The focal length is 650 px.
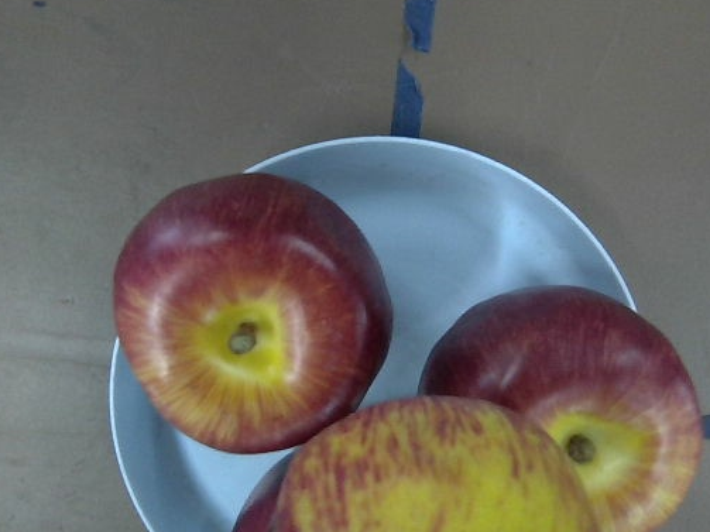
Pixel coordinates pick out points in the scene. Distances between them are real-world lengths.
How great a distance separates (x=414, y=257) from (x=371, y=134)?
0.045 m

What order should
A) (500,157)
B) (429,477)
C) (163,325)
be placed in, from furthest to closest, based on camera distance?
(500,157) → (163,325) → (429,477)

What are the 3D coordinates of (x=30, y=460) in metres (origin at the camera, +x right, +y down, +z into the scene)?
(-0.125, 0.075, 0.251)

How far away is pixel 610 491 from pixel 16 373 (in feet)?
0.690

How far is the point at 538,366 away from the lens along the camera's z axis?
0.546 feet

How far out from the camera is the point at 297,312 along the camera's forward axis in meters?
0.167

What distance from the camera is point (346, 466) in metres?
0.120

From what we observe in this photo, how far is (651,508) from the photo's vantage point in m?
0.167

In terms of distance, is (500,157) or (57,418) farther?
(57,418)

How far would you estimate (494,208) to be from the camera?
0.722ft

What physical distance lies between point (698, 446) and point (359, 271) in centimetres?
10.1

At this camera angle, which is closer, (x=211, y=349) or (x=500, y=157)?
(x=211, y=349)

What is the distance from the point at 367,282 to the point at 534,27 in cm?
11.3

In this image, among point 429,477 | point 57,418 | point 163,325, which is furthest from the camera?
point 57,418

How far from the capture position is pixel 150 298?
0.549 ft

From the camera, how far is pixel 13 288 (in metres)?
0.242

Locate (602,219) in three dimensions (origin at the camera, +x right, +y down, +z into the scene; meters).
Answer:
(0.087, -0.016, 0.228)

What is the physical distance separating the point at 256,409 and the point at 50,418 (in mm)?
121

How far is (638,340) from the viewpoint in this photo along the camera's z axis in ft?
0.550

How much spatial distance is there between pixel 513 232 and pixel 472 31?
69mm

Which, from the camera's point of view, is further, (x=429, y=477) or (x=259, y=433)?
(x=259, y=433)

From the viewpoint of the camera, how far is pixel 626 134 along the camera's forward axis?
22.4cm

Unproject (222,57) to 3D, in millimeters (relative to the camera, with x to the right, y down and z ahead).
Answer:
(-45, -71, 227)
